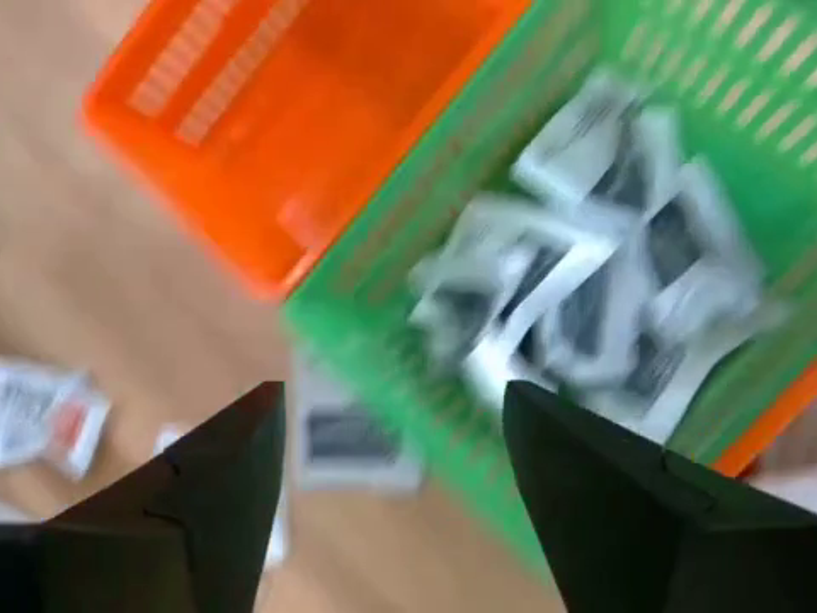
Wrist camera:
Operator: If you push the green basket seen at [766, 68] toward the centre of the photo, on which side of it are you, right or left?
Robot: right
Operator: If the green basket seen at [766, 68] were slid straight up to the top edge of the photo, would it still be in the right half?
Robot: yes
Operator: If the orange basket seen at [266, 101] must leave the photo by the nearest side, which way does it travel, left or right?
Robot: left
